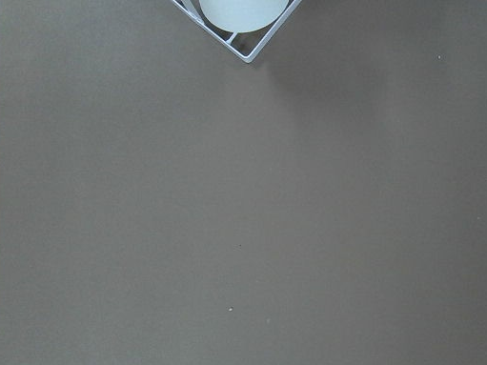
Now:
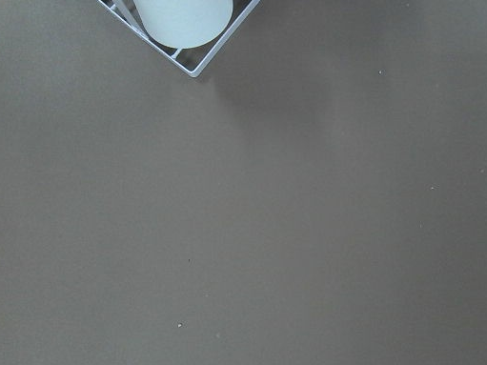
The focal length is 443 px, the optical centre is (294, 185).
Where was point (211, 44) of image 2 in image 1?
[266, 28]
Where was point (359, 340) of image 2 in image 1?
[410, 332]
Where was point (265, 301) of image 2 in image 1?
[315, 289]
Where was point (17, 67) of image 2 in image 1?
[78, 52]
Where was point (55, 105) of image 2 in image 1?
[113, 89]
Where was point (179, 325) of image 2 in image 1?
[230, 308]
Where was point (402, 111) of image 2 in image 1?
[462, 97]
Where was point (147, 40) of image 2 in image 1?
[202, 25]
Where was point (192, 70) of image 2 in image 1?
[246, 56]
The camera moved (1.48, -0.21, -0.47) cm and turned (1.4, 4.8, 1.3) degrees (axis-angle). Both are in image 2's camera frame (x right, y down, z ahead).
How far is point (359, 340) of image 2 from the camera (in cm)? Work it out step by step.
In image 1: (410, 332)
Lens distortion: small
With the camera's turn undone = (410, 332) rotated by (-1.4, -4.8, -1.3) degrees = (375, 339)
Disparity in x = 375 − 359 = 16 px
Pixels from centre = 375 − 294 = 81 px
Depth = (focal length × move right − pixels from centre × move ahead) ÷ disparity = (443 × 1.48 − 81 × (-0.47)) ÷ 16 = (655.64 − (-38.07)) ÷ 16 = 693.71 ÷ 16 = 43.4 cm
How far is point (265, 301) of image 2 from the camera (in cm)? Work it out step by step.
In image 1: (315, 289)
Lens distortion: small
With the camera's turn undone = (315, 289) rotated by (-1.4, -4.8, -1.3) degrees = (280, 300)
Disparity in x = 280 − 265 = 15 px
Pixels from centre = 280 − 294 = -14 px
Depth = (focal length × move right − pixels from centre × move ahead) ÷ disparity = (443 × 1.48 − (-14) × (-0.47)) ÷ 15 = (655.64 − 6.58) ÷ 15 = 649.06 ÷ 15 = 43.3 cm
